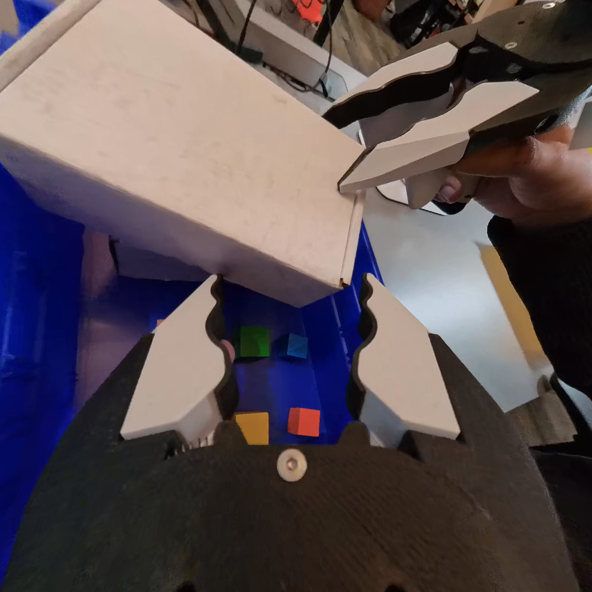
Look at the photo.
Q: distance camera the point at (x=104, y=66)
A: 9.8 cm
Q: Camera distance of the point at (x=413, y=113)?
A: 17.4 cm
Q: At what distance from the camera does the point at (x=391, y=7) appear?
A: 390.2 cm
